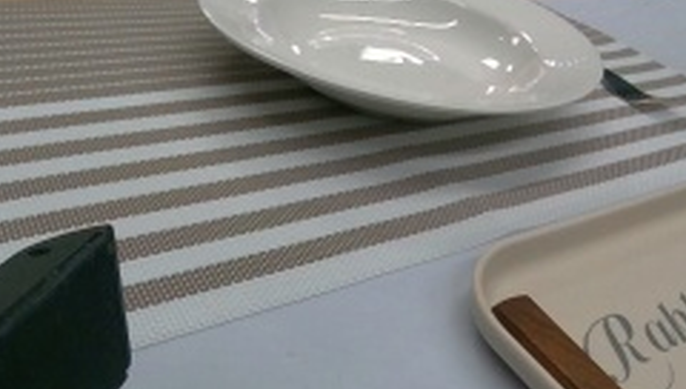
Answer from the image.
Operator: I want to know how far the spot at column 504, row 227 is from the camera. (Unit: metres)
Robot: The camera is 0.249 m from the spot at column 504, row 227.
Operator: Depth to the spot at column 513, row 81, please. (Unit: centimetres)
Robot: The spot at column 513, row 81 sits about 33.9 cm away.
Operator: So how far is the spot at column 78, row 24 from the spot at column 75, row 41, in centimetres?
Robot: Around 2.5 cm.
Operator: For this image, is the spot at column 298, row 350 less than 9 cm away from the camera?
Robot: No
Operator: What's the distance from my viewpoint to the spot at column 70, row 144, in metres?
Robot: Around 0.255 m.
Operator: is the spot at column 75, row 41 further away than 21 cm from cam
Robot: Yes
